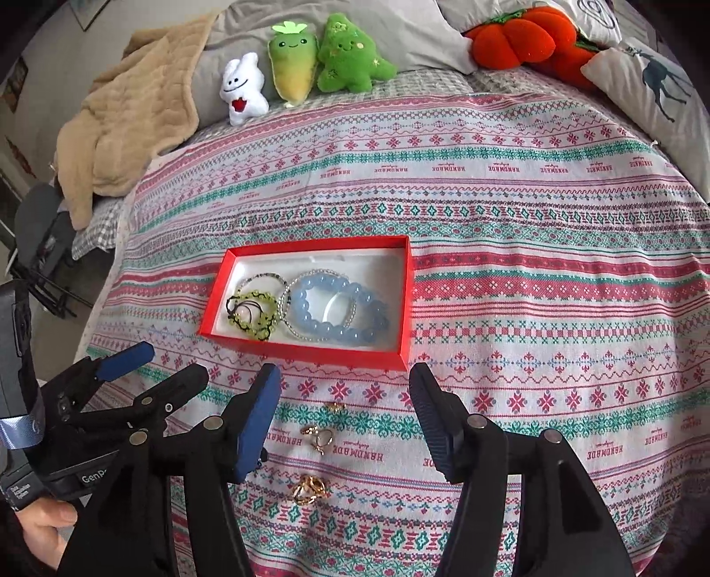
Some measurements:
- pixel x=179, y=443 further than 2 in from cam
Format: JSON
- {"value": true}
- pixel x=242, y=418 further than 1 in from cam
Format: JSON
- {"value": true}
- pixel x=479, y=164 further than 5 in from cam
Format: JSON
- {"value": true}
